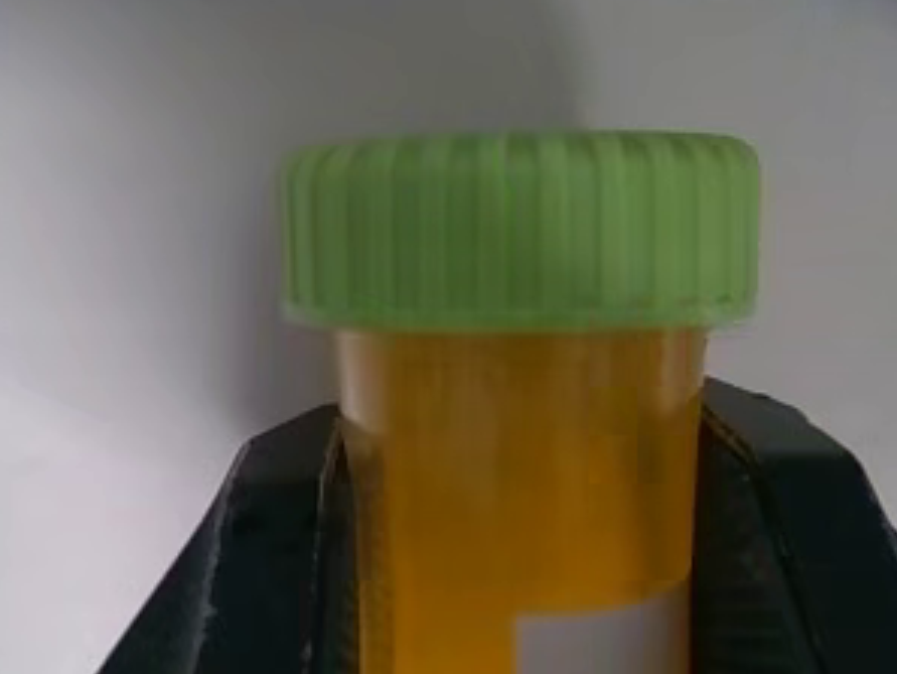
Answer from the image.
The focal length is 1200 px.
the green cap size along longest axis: 0.03 metres.
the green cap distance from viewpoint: 0.08 metres.
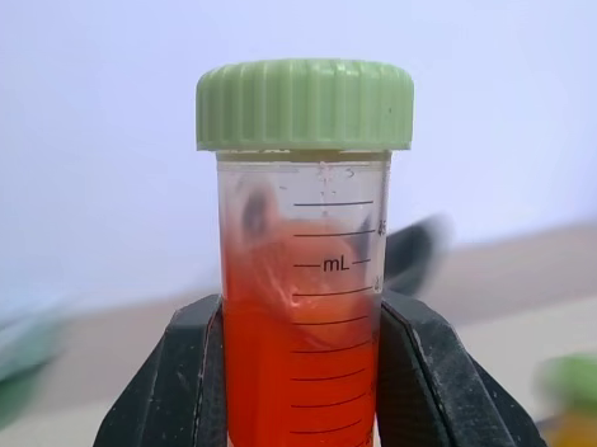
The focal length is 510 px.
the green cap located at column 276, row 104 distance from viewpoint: 0.07 metres.
